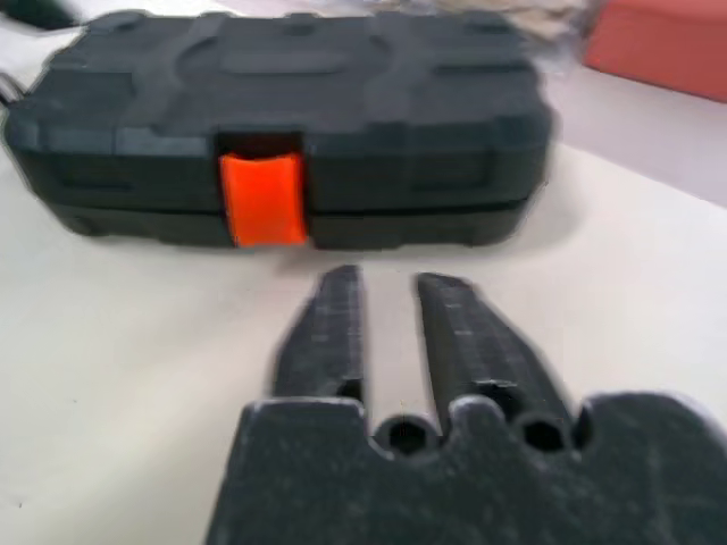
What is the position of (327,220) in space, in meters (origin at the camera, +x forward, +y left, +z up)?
(0.176, 0.013, 0.019)

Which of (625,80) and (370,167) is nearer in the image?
(370,167)

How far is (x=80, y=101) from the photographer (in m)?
0.175

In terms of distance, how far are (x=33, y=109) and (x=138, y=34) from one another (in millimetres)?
75

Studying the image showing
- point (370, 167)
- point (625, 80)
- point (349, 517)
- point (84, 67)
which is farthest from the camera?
point (625, 80)

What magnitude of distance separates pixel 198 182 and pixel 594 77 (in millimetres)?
293

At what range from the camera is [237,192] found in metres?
0.161

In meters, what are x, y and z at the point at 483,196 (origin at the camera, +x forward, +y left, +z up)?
(0.171, -0.047, 0.027)

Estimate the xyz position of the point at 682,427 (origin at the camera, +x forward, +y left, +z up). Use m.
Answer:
(0.060, -0.043, -0.021)

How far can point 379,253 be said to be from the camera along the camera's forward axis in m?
0.199

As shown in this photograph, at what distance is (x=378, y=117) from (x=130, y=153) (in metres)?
0.090

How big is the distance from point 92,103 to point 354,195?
109 mm

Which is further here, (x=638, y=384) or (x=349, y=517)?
(x=638, y=384)

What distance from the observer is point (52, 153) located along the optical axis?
0.541 ft

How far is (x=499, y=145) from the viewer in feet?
0.520

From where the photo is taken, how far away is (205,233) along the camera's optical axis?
18.4 cm

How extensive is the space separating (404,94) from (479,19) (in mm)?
87

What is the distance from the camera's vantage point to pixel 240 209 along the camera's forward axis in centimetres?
16.5

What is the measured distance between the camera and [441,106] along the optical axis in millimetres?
167

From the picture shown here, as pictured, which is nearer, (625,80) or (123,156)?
(123,156)

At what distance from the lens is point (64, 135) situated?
0.164 metres

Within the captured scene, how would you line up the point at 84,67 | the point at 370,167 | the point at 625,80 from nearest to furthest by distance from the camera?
the point at 370,167 < the point at 84,67 < the point at 625,80
